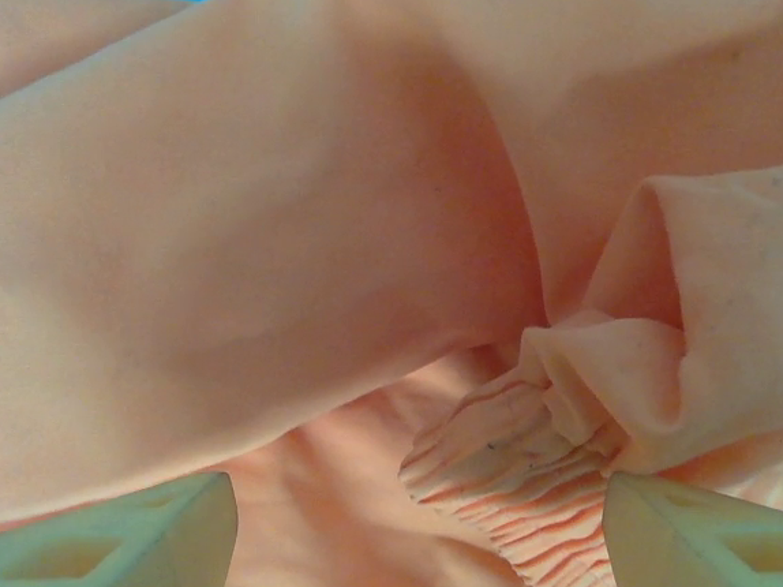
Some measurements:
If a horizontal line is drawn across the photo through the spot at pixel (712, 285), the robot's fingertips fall below it.
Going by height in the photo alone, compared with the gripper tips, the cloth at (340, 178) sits higher.
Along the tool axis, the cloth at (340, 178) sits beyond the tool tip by 0.070 metres.
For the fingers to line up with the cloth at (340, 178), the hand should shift 0.020 metres left.
